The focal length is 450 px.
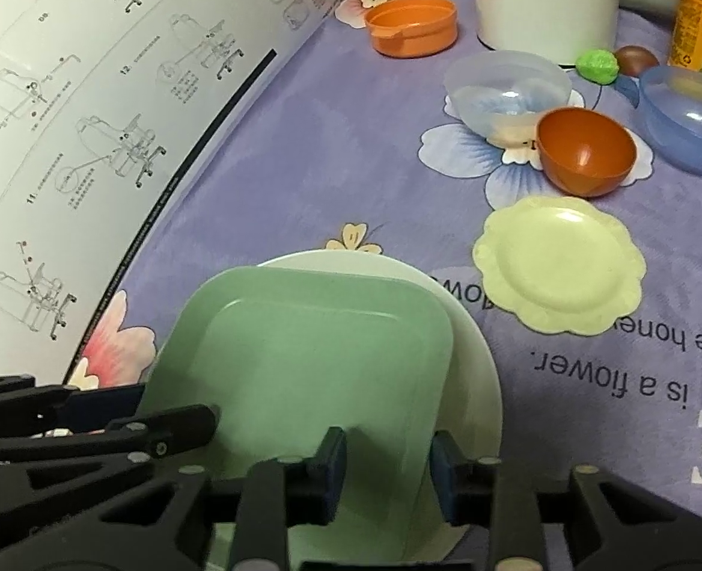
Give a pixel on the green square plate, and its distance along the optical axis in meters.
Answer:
(309, 367), 0.182 meters

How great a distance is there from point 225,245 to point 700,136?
33.1 cm

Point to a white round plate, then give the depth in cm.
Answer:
(481, 379), 18.2 cm

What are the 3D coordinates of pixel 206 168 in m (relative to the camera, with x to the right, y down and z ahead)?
(-0.123, -0.101, 0.357)

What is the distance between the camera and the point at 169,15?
345mm

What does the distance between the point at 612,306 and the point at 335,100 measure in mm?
282

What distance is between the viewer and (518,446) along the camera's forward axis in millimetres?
181

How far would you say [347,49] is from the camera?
1.377ft

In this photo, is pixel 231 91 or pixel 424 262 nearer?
pixel 424 262

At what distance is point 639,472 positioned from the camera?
15.8cm

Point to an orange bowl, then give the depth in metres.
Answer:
[586, 151], 0.254 metres

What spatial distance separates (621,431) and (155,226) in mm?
385

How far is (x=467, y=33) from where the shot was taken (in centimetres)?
40.5

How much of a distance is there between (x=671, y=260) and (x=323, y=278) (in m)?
0.201

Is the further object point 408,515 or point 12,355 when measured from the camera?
point 12,355

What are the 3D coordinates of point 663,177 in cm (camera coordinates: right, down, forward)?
(21.4, -8.2, 25.0)

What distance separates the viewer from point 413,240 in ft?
0.861

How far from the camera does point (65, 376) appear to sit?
1.068 feet

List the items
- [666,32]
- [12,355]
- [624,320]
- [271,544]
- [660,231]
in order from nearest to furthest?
[271,544] < [624,320] < [660,231] < [12,355] < [666,32]

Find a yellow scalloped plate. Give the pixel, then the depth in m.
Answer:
[559,265], 0.225 m

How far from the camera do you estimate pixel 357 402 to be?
0.544ft
